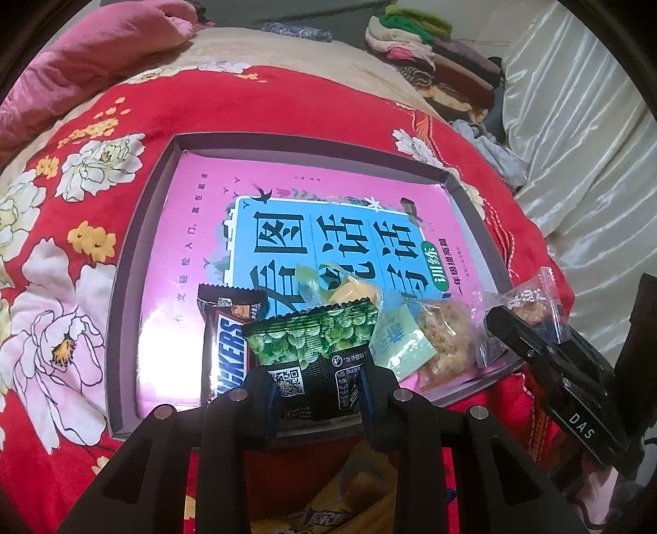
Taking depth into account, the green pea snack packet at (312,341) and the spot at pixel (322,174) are one hundred eighty-four millimetres apart.
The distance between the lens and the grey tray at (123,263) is one hundred eleven millimetres.
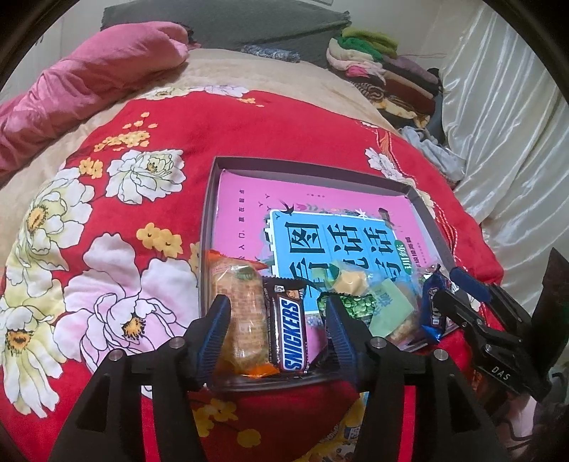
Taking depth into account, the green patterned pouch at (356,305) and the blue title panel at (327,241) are ninety-three millimetres apart.
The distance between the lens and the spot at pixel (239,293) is one hundred fifty-two millimetres.
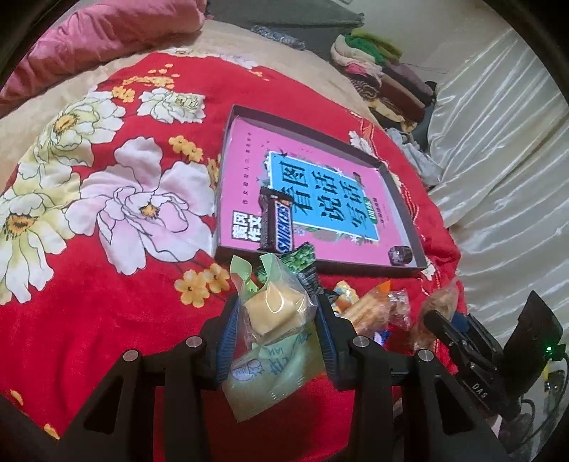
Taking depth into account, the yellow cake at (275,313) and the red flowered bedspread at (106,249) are one hundred thirty-eight millimetres apart.
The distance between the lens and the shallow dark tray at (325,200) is two hundred eighty-one millimetres.
